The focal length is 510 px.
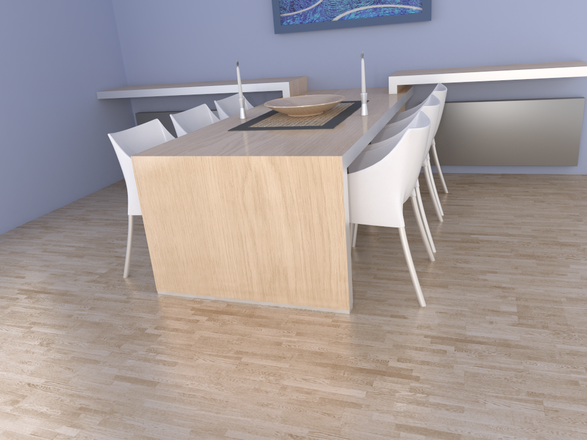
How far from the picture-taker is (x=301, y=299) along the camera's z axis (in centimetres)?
231

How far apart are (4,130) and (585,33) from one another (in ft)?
13.7

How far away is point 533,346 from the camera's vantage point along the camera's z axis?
6.34 feet

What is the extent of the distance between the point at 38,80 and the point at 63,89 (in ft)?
0.82

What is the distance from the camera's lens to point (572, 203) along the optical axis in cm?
332

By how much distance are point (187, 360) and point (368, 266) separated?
110cm

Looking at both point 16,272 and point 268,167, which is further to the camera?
point 16,272

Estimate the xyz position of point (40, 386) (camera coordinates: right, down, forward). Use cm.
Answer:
(-97, 64, 195)

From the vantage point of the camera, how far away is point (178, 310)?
241cm

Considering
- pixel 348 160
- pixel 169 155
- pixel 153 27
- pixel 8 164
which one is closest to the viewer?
pixel 348 160

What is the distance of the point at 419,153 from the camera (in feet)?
7.17

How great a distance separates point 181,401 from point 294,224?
2.75 ft

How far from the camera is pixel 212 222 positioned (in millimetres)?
2323

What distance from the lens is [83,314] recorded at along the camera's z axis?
2449 millimetres

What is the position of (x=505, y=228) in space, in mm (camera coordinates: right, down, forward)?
(1263, 49, 3023)

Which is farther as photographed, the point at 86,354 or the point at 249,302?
the point at 249,302

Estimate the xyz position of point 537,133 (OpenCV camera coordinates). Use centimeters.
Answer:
(183, -65, 381)

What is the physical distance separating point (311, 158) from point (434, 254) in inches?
42.5

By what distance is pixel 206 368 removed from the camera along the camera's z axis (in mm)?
1968

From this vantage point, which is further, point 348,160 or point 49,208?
point 49,208

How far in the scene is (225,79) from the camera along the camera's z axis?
457 centimetres

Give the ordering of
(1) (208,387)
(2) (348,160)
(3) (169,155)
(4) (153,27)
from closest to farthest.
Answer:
(1) (208,387) → (2) (348,160) → (3) (169,155) → (4) (153,27)

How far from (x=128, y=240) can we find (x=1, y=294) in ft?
2.44
